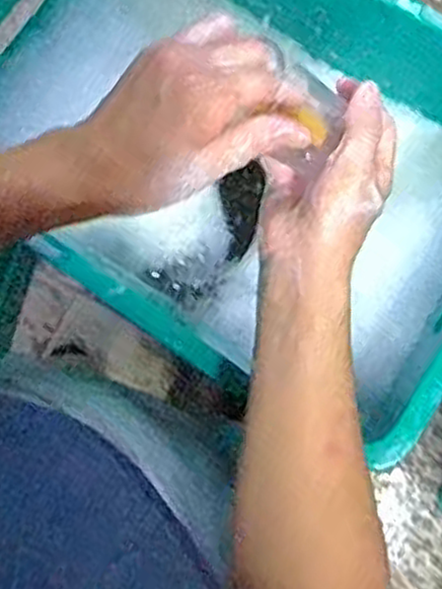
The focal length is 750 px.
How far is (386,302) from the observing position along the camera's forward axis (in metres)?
0.741

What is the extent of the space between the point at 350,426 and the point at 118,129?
22.7cm

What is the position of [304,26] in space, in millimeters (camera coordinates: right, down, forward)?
(86, -276, 736)

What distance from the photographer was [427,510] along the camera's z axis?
144.4 cm

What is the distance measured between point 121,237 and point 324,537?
0.428m

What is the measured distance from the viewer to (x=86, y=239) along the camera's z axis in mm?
795

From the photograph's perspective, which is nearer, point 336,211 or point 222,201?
point 336,211

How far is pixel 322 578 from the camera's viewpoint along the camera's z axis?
1.498 feet

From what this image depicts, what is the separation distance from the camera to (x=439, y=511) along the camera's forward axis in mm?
1436

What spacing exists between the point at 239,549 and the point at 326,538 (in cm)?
5.3

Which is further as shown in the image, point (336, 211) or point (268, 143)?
point (336, 211)

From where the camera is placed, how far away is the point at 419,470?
1.447m

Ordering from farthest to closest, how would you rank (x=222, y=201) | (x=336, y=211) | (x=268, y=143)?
(x=222, y=201) > (x=336, y=211) > (x=268, y=143)

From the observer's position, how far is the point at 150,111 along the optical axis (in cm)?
39.2

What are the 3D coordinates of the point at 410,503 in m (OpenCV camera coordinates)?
(0.351, 0.377, 1.455)

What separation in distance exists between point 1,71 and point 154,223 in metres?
0.221

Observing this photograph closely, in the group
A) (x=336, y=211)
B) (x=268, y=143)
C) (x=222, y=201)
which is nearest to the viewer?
(x=268, y=143)

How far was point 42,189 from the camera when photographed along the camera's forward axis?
16.07 inches

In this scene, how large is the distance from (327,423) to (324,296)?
76mm

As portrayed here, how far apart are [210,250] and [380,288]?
186mm

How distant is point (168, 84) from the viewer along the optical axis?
0.387 metres

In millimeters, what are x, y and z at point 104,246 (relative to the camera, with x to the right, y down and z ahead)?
(-123, -53, 801)
